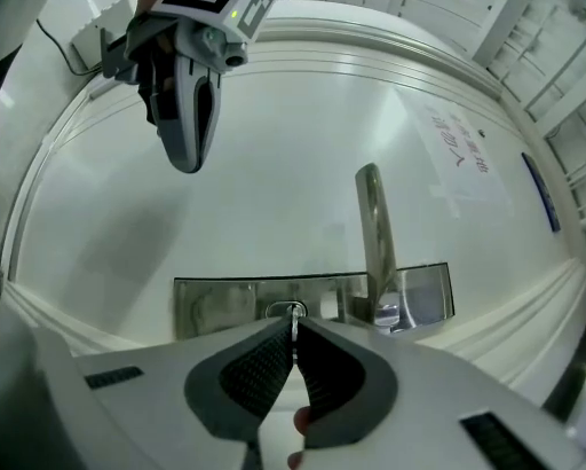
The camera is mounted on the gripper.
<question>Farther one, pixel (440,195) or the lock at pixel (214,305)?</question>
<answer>pixel (440,195)</answer>
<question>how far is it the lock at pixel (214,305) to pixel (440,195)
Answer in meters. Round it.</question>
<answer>0.34</answer>
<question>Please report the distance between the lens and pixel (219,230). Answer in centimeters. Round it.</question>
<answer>20</answer>
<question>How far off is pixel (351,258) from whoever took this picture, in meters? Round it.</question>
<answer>0.19</answer>
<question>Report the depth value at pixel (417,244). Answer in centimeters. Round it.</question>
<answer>19</answer>
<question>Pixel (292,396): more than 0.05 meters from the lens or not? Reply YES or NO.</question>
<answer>YES</answer>
